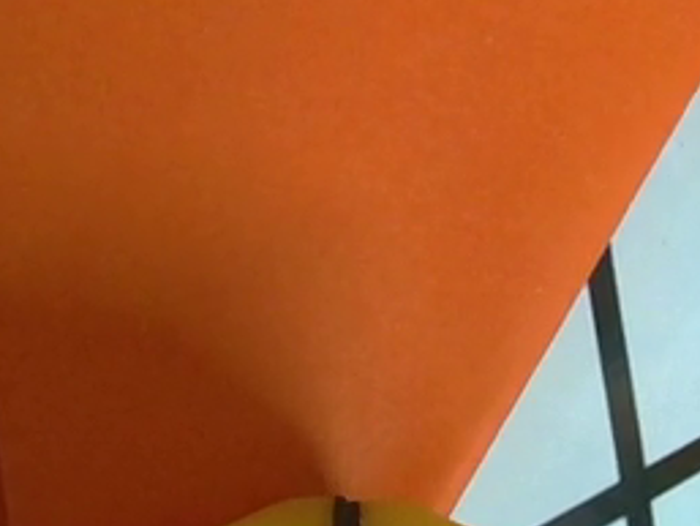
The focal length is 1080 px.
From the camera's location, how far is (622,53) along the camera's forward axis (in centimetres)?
11.0

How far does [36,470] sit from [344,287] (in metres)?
0.030

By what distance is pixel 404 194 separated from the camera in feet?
0.321

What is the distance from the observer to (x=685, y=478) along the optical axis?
12.4 cm

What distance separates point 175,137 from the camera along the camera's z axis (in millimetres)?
86

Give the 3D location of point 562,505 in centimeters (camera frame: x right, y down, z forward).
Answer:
(2.2, 2.5, 11.4)

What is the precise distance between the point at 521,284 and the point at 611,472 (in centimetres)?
2.6

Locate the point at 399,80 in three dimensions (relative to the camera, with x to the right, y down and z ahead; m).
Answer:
(0.004, -0.016, 0.096)

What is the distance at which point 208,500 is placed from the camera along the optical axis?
0.091 m

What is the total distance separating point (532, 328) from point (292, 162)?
0.032 m

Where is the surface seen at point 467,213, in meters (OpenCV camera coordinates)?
(0.011, -0.005, 0.102)

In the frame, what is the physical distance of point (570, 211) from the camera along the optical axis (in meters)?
0.109

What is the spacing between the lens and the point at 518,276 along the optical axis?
4.18 inches

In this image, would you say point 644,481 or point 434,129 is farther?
point 644,481

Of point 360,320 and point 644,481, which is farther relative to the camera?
point 644,481

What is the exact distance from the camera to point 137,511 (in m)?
0.088

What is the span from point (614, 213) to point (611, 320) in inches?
0.45

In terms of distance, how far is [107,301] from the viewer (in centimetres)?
8.4
